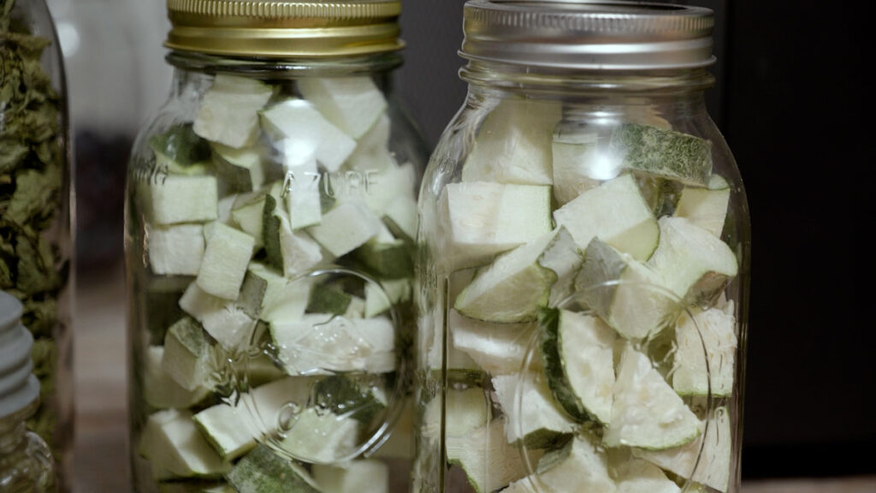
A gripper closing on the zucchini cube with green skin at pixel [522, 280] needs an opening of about 2.1 centimeters.
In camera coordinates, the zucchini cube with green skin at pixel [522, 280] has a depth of 48.7 centimeters.
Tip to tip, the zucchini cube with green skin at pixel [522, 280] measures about 3.9 centimeters.
